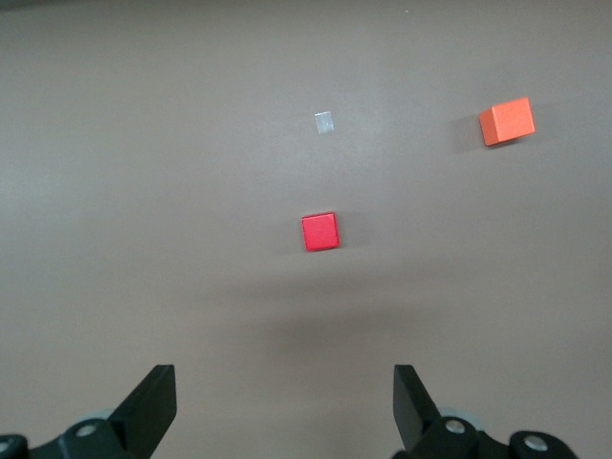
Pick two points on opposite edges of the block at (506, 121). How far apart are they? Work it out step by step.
Physical size ≈ 5.1 cm
Edge pixels: (501, 103), (511, 139)
Size in the image = √((511 − 501)² + (139 − 103)²) = 37 px
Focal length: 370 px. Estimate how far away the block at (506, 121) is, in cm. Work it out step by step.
Distance from the camera = focal length × physical size / size in the image = 370 × 5.1 / 37 = 51.0 cm
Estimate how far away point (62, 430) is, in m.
0.635
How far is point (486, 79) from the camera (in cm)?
53.4
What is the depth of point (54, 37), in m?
0.570
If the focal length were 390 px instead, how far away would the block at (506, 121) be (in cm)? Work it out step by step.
Distance from the camera = focal length × physical size / size in the image = 390 × 5.1 / 37 = 53.8 cm
